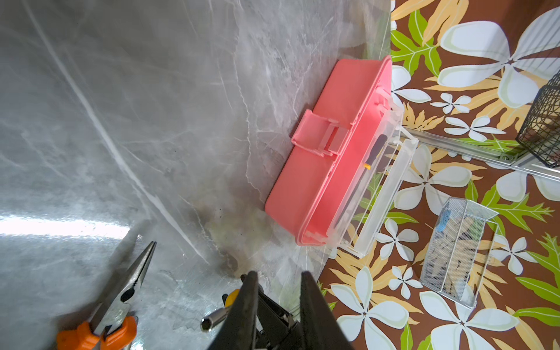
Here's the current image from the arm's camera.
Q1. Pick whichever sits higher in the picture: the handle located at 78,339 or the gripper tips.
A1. The gripper tips.

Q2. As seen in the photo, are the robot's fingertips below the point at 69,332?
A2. No.

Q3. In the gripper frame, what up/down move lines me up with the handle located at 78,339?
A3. Down: 7.5 centimeters.

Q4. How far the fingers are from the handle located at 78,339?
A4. 16.1 centimeters.

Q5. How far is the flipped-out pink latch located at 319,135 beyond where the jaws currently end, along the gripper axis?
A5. 19.4 centimeters.

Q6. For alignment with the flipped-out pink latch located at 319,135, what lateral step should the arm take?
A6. Right: 5.8 centimeters.

